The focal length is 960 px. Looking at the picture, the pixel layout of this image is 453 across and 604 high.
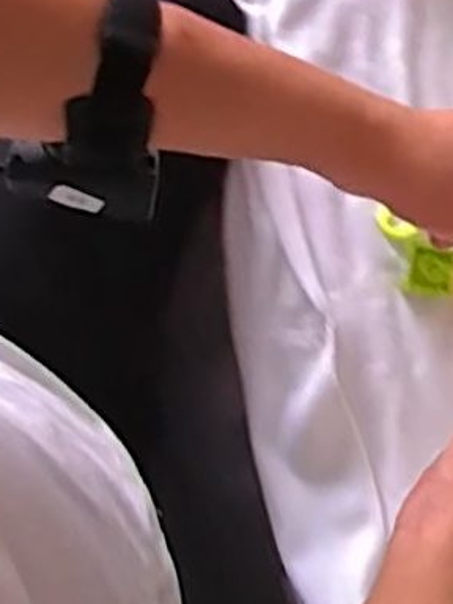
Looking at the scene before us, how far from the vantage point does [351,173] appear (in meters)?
0.431

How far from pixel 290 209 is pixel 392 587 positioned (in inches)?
11.75

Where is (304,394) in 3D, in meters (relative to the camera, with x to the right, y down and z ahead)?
(0.051, 0.059, 0.635)

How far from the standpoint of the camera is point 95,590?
44.0 cm

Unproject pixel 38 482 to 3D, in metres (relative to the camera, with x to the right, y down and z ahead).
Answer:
(-0.084, 0.080, 0.440)

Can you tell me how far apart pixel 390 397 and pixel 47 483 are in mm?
256

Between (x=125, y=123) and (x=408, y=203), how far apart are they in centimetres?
13.4

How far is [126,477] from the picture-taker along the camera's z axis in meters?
0.532

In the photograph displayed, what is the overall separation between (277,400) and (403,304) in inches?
4.12

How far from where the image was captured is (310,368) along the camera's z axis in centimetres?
63.0

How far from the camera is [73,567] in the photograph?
1.409 feet

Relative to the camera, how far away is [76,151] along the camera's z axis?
41.1cm

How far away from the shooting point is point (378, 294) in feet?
2.040

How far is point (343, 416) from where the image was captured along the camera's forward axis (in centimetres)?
62.9

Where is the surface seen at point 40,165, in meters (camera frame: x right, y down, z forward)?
(-0.085, -0.062, 0.434)

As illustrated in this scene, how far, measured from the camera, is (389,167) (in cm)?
42.3
